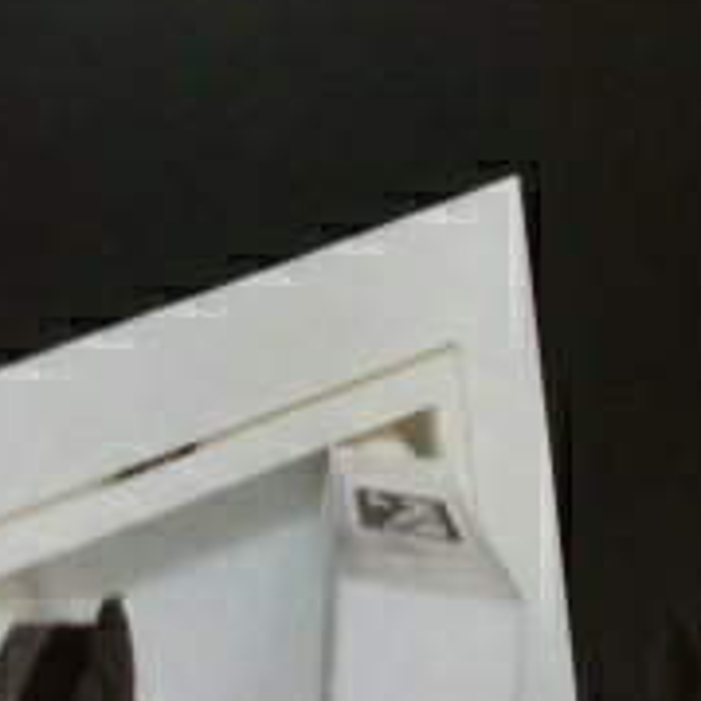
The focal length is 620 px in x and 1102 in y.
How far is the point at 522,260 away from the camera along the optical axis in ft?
0.526

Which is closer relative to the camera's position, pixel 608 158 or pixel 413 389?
pixel 413 389

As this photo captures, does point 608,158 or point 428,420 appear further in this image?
point 608,158

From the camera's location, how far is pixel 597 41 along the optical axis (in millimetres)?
187

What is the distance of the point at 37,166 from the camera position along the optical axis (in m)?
0.183

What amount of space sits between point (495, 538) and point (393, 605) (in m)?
0.070

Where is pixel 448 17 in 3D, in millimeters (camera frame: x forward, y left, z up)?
(185, -29, 56)

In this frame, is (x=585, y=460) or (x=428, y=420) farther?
(x=585, y=460)

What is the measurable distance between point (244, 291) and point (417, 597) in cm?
7.5

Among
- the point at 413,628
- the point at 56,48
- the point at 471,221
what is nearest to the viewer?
the point at 413,628

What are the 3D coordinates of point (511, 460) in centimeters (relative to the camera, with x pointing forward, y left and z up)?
(16.2, -4.2, -1.6)

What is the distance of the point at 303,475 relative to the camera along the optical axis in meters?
0.187

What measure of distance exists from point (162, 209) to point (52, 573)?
0.225 feet

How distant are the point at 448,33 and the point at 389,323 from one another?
5.9 cm

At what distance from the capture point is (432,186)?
0.614 feet

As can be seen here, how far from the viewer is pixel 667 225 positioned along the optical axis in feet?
0.624

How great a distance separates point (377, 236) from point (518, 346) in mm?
40

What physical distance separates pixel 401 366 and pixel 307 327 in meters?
0.025

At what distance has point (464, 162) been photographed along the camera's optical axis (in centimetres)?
18.7

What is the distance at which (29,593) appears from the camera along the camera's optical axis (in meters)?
0.183

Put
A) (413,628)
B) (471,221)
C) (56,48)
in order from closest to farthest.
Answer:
(413,628)
(471,221)
(56,48)

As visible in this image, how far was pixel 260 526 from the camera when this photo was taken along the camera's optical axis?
0.187m

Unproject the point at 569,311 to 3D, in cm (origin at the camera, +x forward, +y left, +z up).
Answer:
(19.1, -6.8, 0.7)
